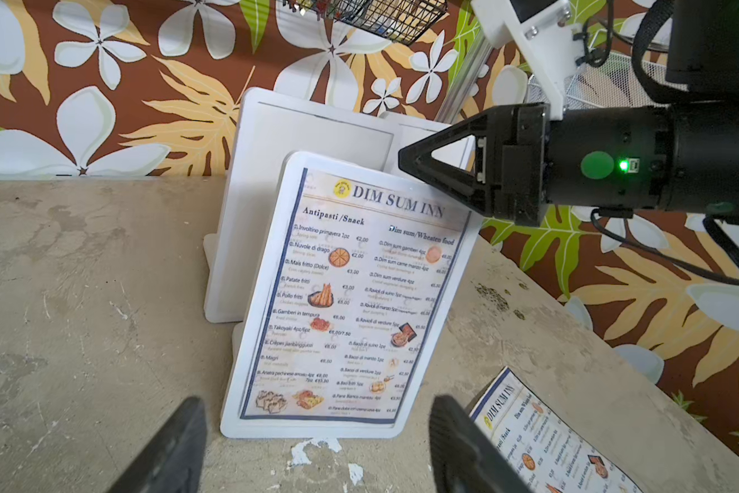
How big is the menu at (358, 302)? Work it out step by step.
Real size ≈ 19.2 cm
Edge pixels: (328, 420), (388, 188)
Apparent size = sqrt((388 - 328)^2 + (420 - 188)^2) = 240 px
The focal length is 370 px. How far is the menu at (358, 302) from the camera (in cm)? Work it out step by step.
Distance from the camera = focal length * real size / apparent size = 370 * 19.2 / 240 = 29.6 cm
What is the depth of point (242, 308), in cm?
38.3
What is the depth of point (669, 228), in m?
0.603
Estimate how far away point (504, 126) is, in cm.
22.7
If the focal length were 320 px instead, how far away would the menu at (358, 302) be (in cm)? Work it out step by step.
Distance from the camera = focal length * real size / apparent size = 320 * 19.2 / 240 = 25.6 cm
